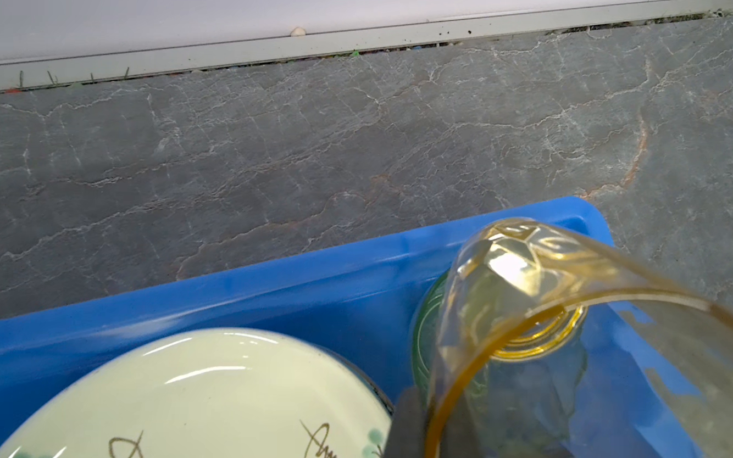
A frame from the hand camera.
(1) Is the point at x=468, y=171 less than 20 inches away from where the picture was taken? Reply YES or NO.
Solution: YES.
(2) From where this photo was taken, how far away is the point at x=193, y=149?
Solution: 11.2 inches.
(3) Which has more distance from the camera: the point at x=206, y=370 or the point at x=231, y=22?
Solution: The point at x=231, y=22.
(4) closest to cam between the point at x=651, y=110 and the point at x=425, y=412?
Solution: The point at x=425, y=412.
(5) What is the direct line distance between the point at x=206, y=370 and the point at x=468, y=171?
Solution: 8.3 inches.
(6) distance the point at x=231, y=22 and the point at x=193, y=149
Solution: 4.1 inches.
(7) What's the range from the camera to the point at x=243, y=336?
Solution: 8.1 inches.
